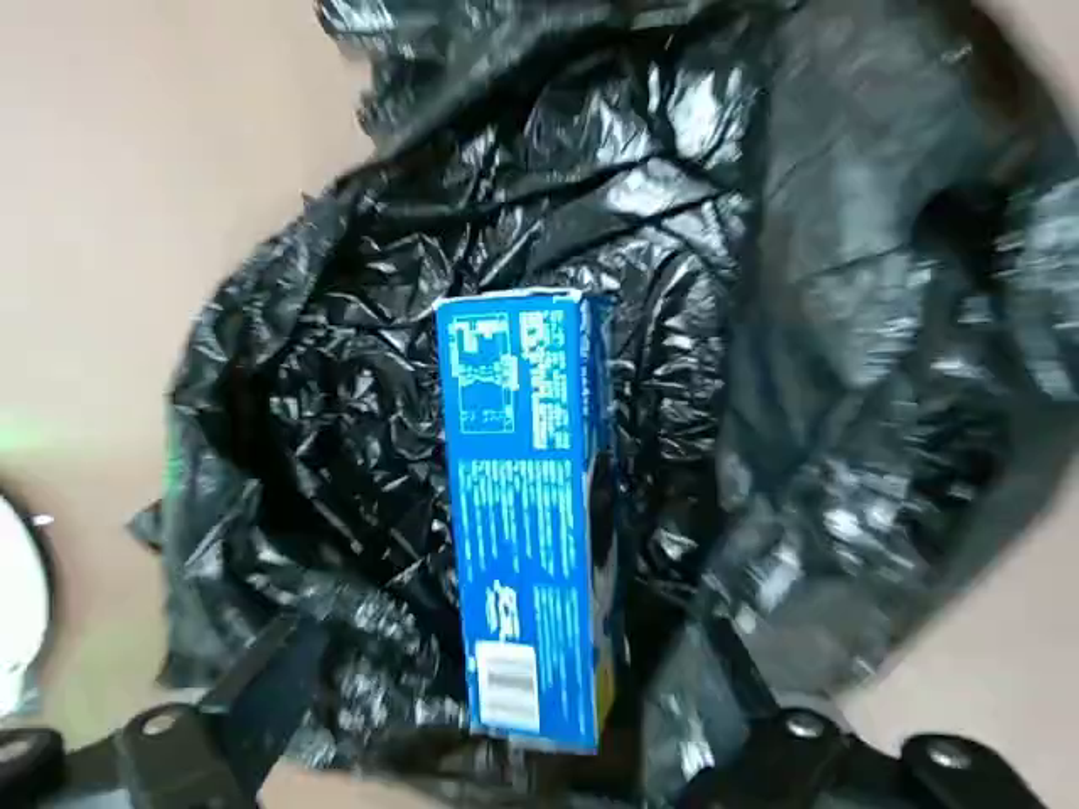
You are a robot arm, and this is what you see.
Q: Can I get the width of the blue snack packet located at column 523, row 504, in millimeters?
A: The blue snack packet located at column 523, row 504: about 54 mm.
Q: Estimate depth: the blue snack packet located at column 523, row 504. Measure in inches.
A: It's roughly 10 in from the lens.
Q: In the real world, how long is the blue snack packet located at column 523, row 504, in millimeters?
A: Estimated 182 mm.
